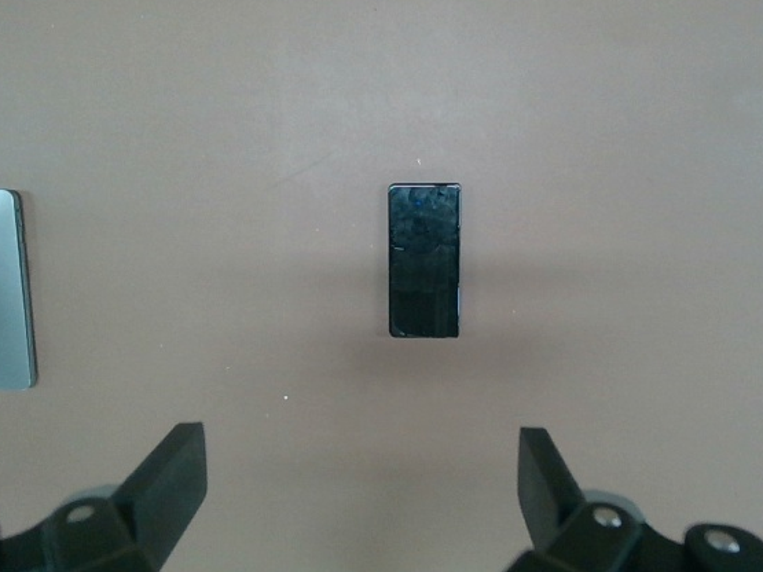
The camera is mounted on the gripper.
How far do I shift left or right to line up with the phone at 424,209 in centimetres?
3.6 cm to the right

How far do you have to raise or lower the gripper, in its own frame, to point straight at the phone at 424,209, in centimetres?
5.2 cm up

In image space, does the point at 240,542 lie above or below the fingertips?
below

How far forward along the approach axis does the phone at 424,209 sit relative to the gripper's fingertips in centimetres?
37.5 cm

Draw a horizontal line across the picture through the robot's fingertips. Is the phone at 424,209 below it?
no

